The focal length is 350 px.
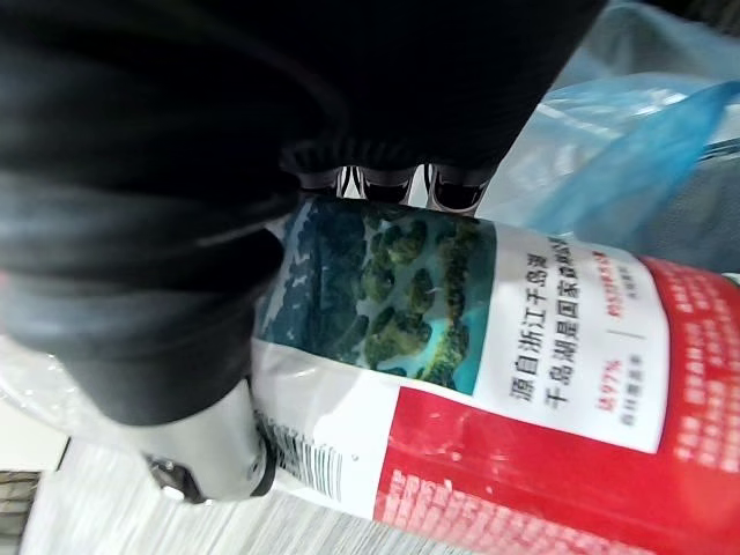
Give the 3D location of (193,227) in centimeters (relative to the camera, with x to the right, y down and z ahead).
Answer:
(-2.2, -0.9, 4.7)

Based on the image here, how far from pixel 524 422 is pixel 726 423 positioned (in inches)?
1.58

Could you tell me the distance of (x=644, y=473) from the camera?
0.071 meters

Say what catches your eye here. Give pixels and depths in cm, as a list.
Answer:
- bottle [487, 382]: 7.8 cm

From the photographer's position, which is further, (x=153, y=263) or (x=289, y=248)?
(x=289, y=248)

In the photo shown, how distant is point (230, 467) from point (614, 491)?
82 millimetres

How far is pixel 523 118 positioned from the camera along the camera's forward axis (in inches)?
2.81

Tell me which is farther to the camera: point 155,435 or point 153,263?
point 155,435

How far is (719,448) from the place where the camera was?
6.9 centimetres

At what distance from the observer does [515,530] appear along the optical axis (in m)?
0.079

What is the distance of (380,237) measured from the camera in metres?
0.090

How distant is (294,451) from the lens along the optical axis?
9.0cm

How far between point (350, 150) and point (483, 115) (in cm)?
2.6

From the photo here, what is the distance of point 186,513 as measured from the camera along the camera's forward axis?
69.6 centimetres

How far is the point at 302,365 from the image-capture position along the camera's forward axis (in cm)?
8.5

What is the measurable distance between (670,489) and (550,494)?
0.92 inches

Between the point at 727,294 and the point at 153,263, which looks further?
the point at 727,294

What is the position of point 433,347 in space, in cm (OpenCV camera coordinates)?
(1.7, 1.3, 8.1)
